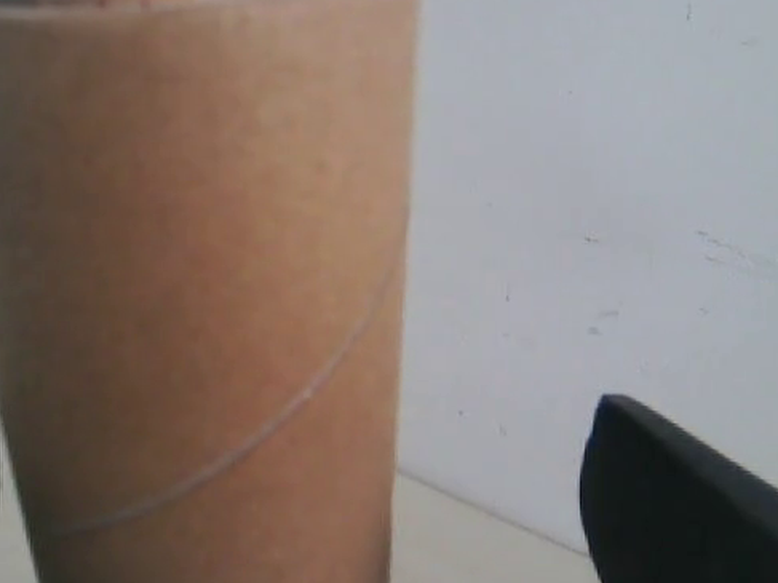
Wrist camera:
TCP lateral offset to the tube at <192, 286> = 9 mm to the left
